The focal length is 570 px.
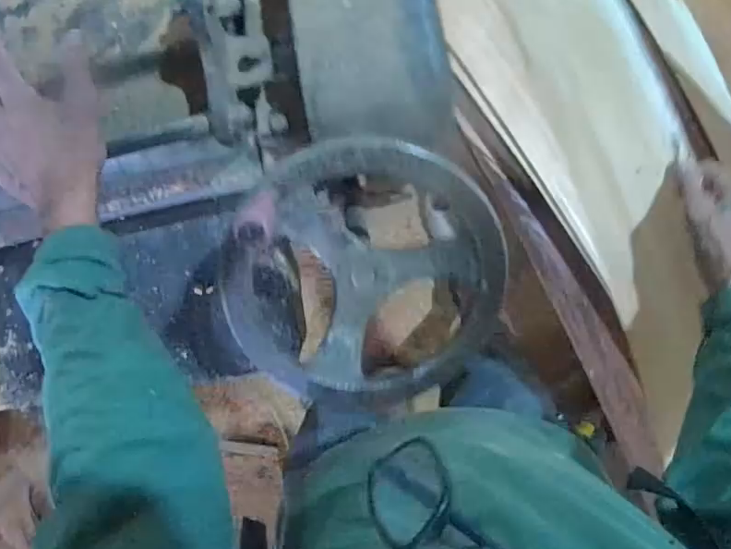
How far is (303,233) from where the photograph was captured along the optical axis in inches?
16.62

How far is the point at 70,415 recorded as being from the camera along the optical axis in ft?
1.083

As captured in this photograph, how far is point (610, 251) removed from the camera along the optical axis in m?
0.527

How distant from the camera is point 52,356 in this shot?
0.347 m

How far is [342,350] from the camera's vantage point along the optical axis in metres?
0.464

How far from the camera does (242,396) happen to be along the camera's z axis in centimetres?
125.0

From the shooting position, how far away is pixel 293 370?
453 millimetres

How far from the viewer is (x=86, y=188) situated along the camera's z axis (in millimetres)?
371

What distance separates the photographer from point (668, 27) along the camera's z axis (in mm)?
1143
